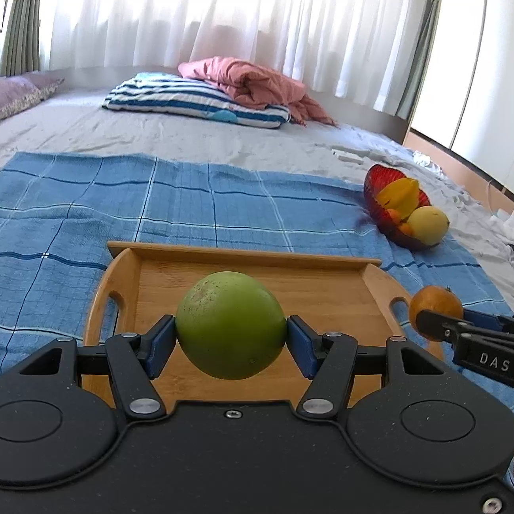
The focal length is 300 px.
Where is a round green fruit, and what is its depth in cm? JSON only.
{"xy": [230, 324], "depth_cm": 12.7}
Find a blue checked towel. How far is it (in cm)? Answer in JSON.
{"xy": [76, 221], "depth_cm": 36.0}
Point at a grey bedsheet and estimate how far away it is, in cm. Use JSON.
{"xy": [195, 134], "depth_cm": 80.9}
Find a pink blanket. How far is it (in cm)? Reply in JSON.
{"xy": [254, 83], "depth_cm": 96.7}
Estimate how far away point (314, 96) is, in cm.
148.6
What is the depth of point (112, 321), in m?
0.262
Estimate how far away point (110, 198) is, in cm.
43.5
